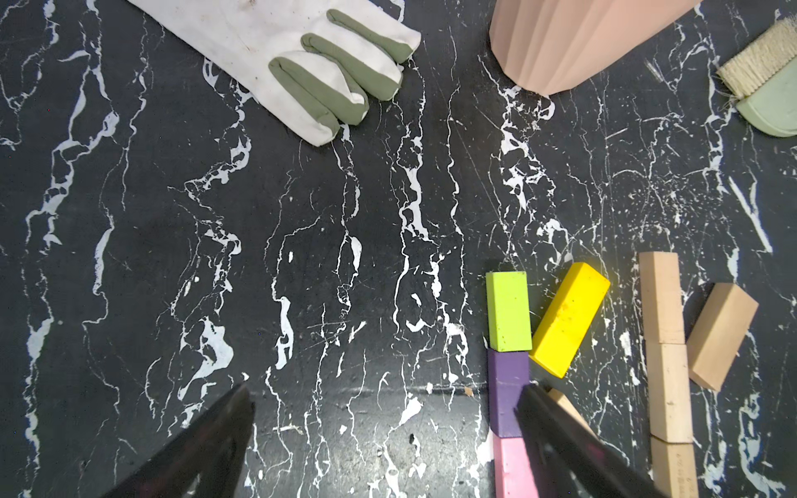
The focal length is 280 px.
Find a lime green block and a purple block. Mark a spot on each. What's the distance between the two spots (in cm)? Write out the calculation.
Lime green block: pixel (507, 291), depth: about 23.2 cm
Purple block: pixel (507, 365), depth: about 22.5 cm
Offset in the image plane: about 5.5 cm
Depth offset = 23.2 - 22.5 = 0.7 cm
Straight-line distance = sqrt(offset in the image plane^2 + depth offset^2) = sqrt(5.5^2 + 0.7^2) = 5.5 cm
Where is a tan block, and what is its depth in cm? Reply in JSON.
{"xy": [660, 275], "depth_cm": 24.9}
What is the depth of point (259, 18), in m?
0.248
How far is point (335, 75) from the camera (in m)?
0.243
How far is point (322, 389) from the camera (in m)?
0.222
